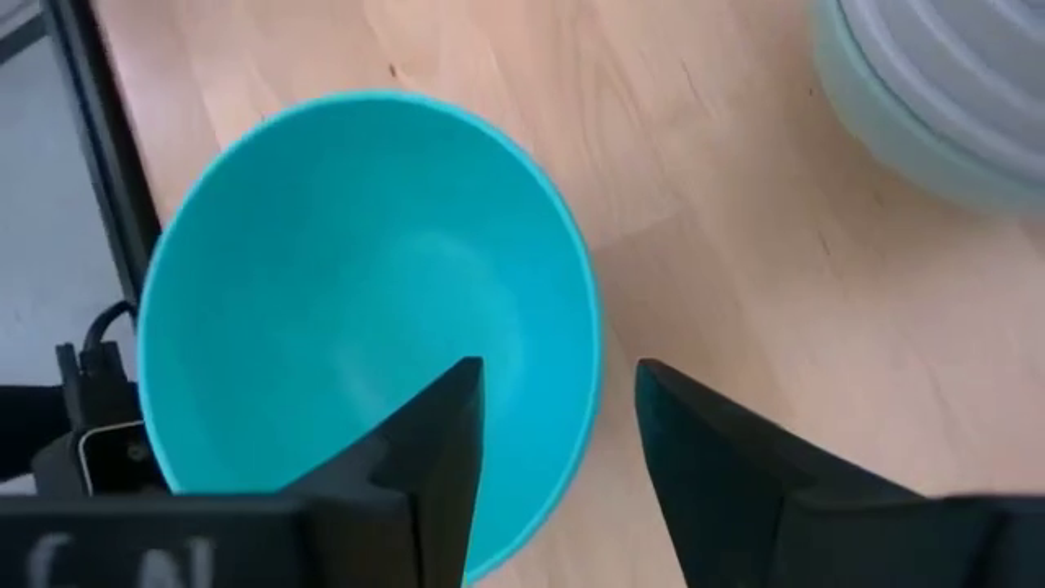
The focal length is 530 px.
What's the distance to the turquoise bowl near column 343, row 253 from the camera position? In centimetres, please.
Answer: 19.6
